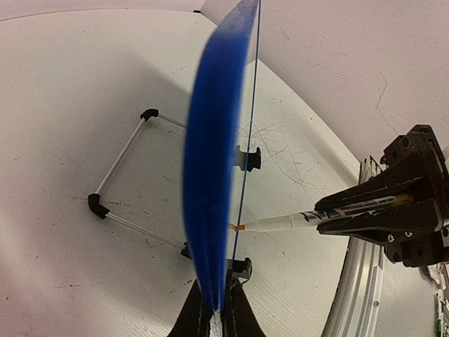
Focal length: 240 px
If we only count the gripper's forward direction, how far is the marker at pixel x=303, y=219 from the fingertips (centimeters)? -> around 4.8 cm
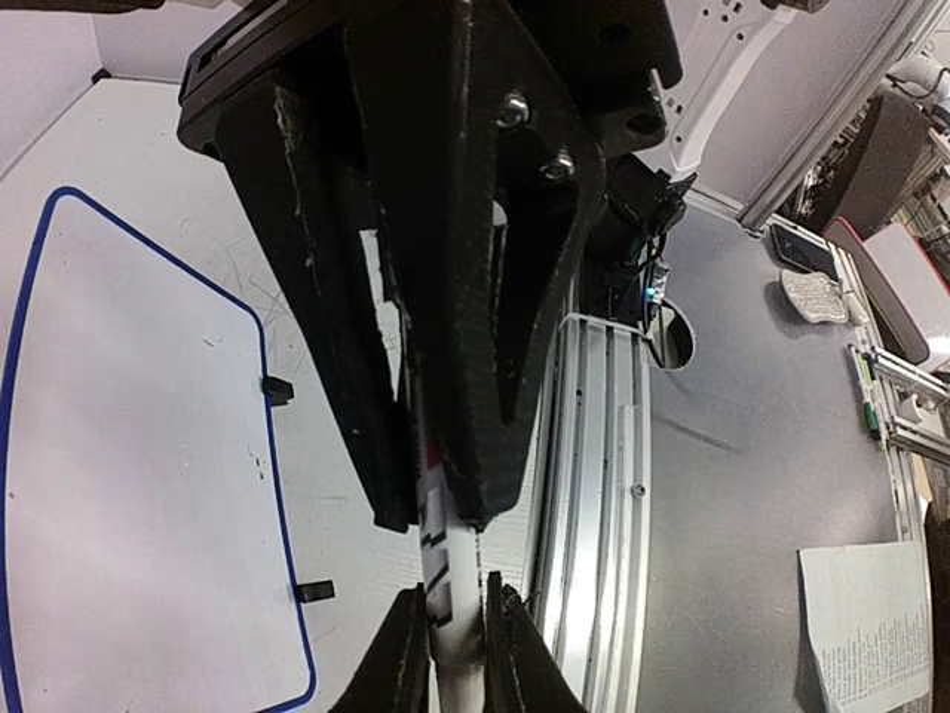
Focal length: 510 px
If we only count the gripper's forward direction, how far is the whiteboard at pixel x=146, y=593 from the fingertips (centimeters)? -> around 5.8 cm
